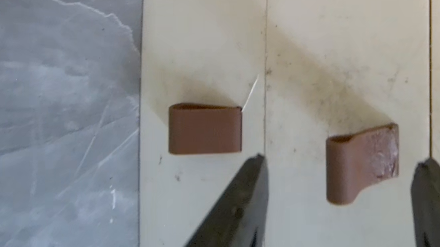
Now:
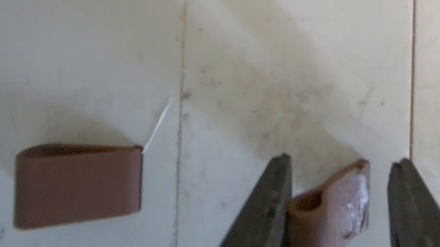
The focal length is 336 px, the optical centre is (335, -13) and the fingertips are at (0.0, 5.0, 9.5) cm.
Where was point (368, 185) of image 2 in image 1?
[397, 143]
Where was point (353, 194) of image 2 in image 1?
[384, 146]
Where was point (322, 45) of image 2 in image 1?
[360, 36]
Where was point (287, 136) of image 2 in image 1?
[337, 103]
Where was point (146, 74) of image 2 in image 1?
[243, 57]
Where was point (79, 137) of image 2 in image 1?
[203, 99]
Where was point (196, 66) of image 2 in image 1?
[274, 52]
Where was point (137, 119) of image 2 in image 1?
[238, 88]
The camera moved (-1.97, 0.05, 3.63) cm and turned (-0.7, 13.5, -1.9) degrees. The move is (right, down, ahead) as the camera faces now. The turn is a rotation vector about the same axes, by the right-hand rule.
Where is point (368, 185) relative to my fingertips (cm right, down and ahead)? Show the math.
Same point in image 1: (397, 143)
Lens distortion: small
Corrected for the turn = (397, 143) rotated by (0.7, -13.5, 1.9) degrees = (312, 137)
Shift in x = 312 − 368 = -56 px
Pixels from centre = 312 − 335 = -23 px
Depth = (focal length × move right − pixels from centre × move ahead) ÷ shift = (336 × (-1.97) − (-23) × 3.63) ÷ (-56) = (-661.92 − (-83.49)) ÷ (-56) = -578.43 ÷ (-56) = 10.3 cm
Right of the camera ≈ 1.0 cm
Down from the camera ≈ 5.7 cm
Offset = (right, down, depth) − fingertips = (1.0, 5.7, 10.3) − (0.0, 5.0, 9.5) = (1.0, 0.7, 0.8) cm
Between the fingers? yes
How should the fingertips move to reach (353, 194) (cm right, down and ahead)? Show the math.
Same point in image 1: (384, 146)
Lens distortion: small
Corrected for the turn = (384, 146) rotated by (0.7, -13.5, 1.9) degrees = (299, 140)
Shift in x = 299 − 353 = -54 px
Pixels from centre = 299 − 335 = -36 px
Depth = (focal length × move right − pixels from centre × move ahead) ÷ shift = (336 × (-1.97) − (-36) × 3.63) ÷ (-54) = (-661.92 − (-130.68)) ÷ (-54) = -531.24 ÷ (-54) = 9.8 cm
Right of the camera ≈ 0.5 cm
Down from the camera ≈ 5.7 cm
Offset = (right, down, depth) − fingertips = (0.5, 5.7, 9.8) − (0.0, 5.0, 9.5) = (0.5, 0.7, 0.3) cm
Between the fingers? yes
